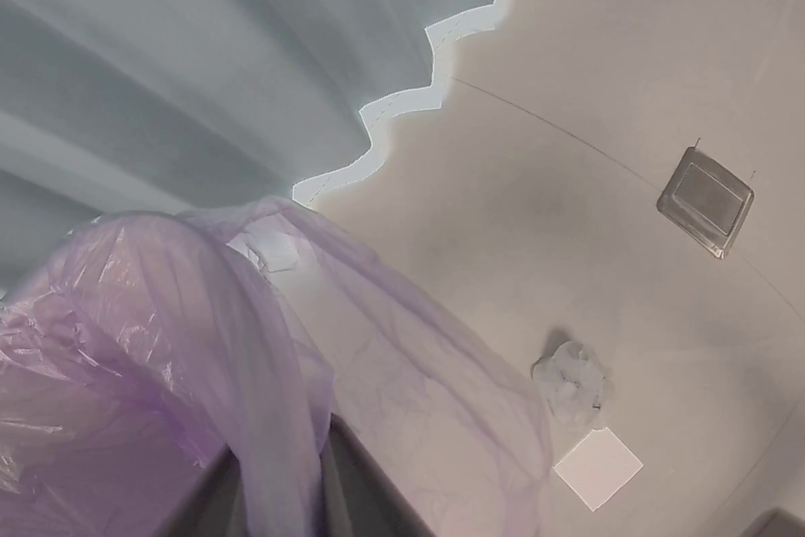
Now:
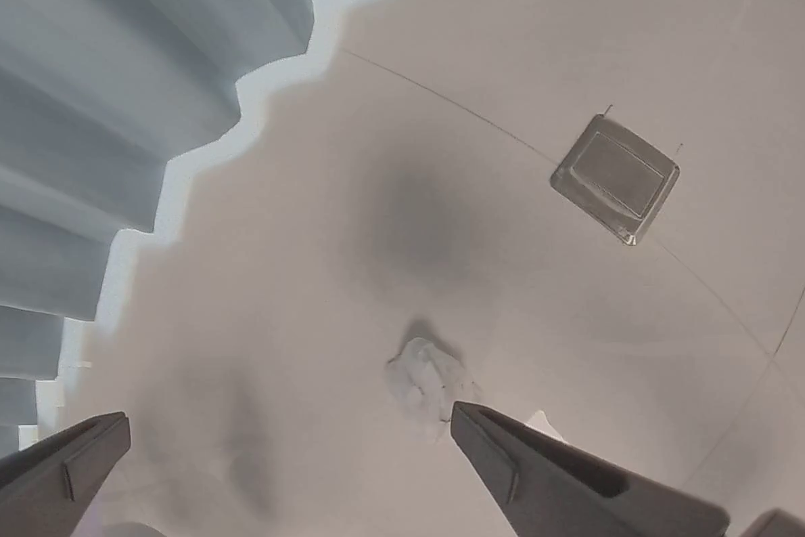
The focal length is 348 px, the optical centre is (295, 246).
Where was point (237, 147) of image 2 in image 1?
[367, 172]
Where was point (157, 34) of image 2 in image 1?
[311, 67]
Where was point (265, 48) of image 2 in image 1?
[391, 79]
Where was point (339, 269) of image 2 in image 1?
[483, 285]
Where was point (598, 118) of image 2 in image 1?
[690, 150]
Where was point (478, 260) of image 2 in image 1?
[604, 274]
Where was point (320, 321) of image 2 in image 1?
[468, 332]
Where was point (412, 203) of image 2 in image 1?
[545, 225]
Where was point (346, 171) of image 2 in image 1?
[480, 196]
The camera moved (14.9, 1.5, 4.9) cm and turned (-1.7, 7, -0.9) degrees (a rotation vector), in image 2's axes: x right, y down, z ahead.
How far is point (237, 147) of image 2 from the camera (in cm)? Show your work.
Same point in image 1: (367, 172)
Lens distortion: small
Without the rotation = (367, 172) rotated by (1.7, -7, 0.9) degrees = (325, 163)
Parallax in x = 325 - 237 = 88 px
Pixels from centre = 325 - 295 = 30 px
Depth = (focal length · move right - pixels from centre · move ahead) / parallax = (348 · 14.9 - 30 · 4.9) / 88 = (5185.2 - 147) / 88 = 5038.2 / 88 = 57.3 cm
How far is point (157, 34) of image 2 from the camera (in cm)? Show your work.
Same point in image 1: (311, 67)
Lens distortion: too large to triangulate
Depth ≈ 38.6 cm
